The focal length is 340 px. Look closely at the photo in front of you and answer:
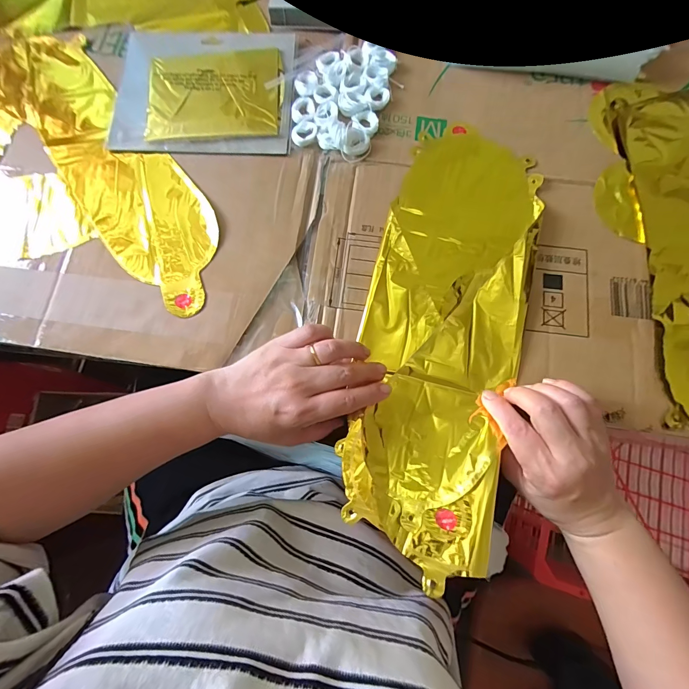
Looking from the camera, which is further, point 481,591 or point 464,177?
point 481,591

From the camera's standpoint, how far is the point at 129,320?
0.329m

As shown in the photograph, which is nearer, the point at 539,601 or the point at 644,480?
the point at 539,601

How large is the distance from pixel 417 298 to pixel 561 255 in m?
0.152

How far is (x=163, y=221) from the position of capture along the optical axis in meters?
0.353

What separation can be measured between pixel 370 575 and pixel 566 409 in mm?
213

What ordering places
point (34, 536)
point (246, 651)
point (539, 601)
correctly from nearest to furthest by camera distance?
point (246, 651)
point (34, 536)
point (539, 601)

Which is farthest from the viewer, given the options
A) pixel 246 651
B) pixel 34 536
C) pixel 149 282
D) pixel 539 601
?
pixel 539 601

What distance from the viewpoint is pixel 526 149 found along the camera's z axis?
372mm

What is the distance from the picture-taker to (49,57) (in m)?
0.429

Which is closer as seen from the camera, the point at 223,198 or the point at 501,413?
the point at 501,413

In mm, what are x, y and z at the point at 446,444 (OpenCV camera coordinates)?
(87, 85, 291)

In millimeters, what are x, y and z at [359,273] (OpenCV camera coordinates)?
(15, -70, 340)

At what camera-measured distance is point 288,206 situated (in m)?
0.358

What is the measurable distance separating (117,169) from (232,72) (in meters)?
0.173

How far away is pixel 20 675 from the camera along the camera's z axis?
15.3cm

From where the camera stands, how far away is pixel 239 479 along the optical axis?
1.320 ft

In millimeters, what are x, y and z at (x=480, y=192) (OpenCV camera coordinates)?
(142, -159, 358)

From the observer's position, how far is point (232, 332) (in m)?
0.322

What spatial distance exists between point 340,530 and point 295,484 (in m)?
0.085

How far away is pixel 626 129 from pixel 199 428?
0.525 metres

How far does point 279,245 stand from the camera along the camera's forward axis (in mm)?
347

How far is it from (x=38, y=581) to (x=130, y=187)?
1.171 feet
